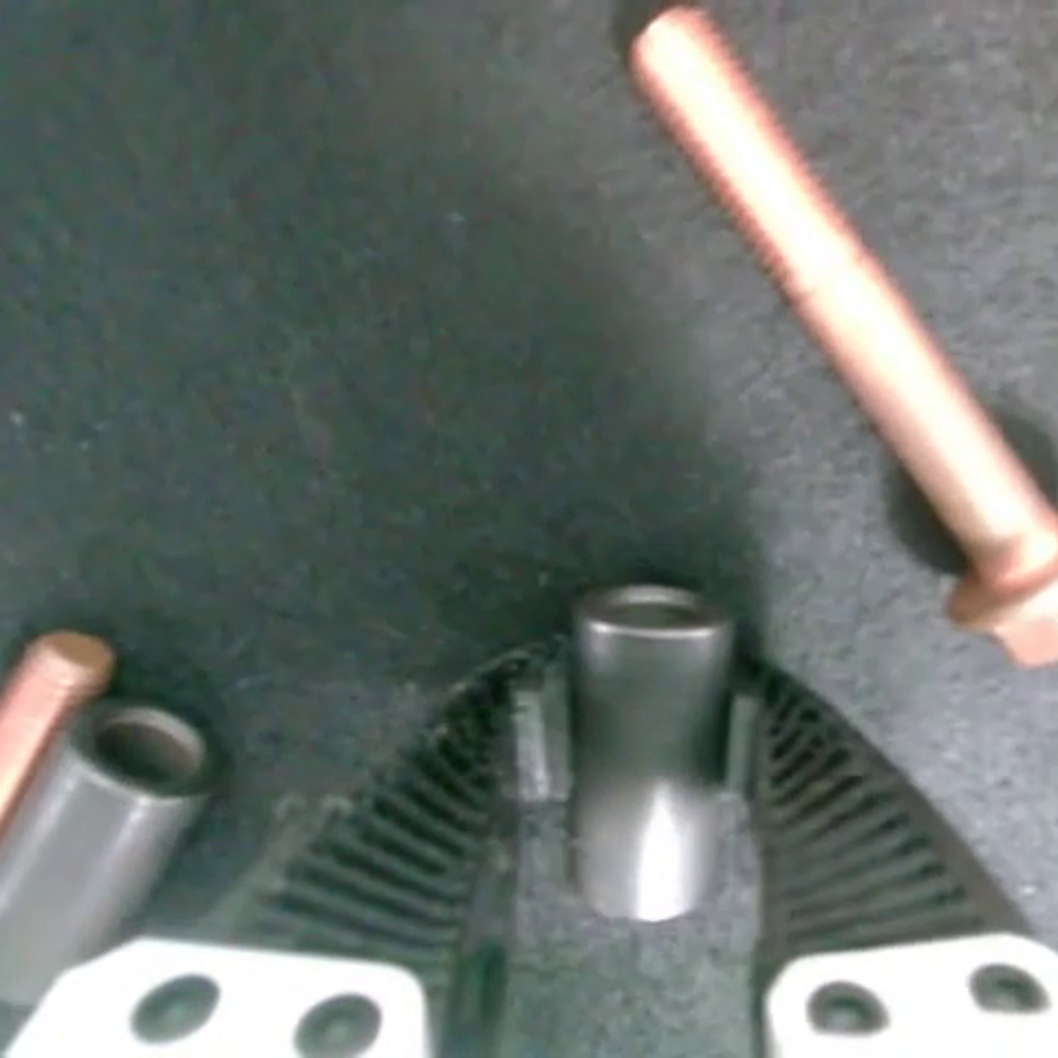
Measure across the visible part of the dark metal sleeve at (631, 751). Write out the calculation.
Real span ≈ 1.7 cm
Edge pixels: (574, 751), (722, 753)
Span in the image = √((722 - 574)² + (753 - 751)²) = 148 px
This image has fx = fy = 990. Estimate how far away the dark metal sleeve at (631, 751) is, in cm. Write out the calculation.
Depth = focal length · real span / span in the image = 990 · 1.7 / 148 = 11.4 cm
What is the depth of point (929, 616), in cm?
12.2
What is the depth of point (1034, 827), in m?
0.129
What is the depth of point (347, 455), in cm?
12.1
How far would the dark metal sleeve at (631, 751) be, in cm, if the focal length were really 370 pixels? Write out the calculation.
Depth = focal length · real span / span in the image = 370 · 1.7 / 148 = 4.2 cm
